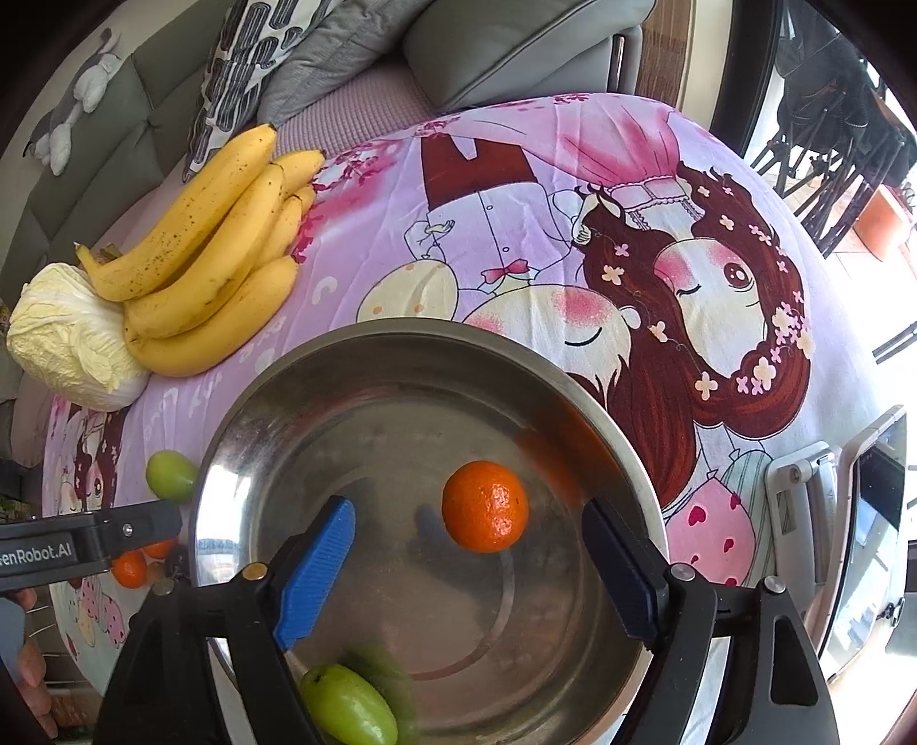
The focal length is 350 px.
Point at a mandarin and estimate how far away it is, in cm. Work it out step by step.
Pixel: (485, 505)
Endpoints: (441, 507), (529, 507)
Size in pixels = 529 - 441 = 88 px
Physical size: about 3.4 cm
Depth = focal length * physical size / size in pixels = 350 * 3.4 / 88 = 13.5 cm
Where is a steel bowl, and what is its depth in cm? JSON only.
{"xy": [400, 338], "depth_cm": 15.6}
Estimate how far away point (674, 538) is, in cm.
13.3
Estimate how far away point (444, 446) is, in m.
0.168
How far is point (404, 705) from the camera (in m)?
0.131
